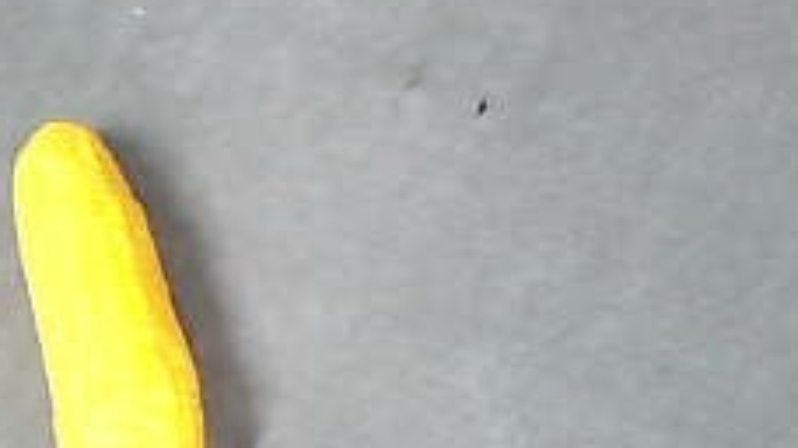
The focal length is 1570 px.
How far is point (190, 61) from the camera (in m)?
0.534
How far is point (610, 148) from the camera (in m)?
0.485
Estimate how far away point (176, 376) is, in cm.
45.5
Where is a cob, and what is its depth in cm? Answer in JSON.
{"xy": [106, 316], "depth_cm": 45.9}
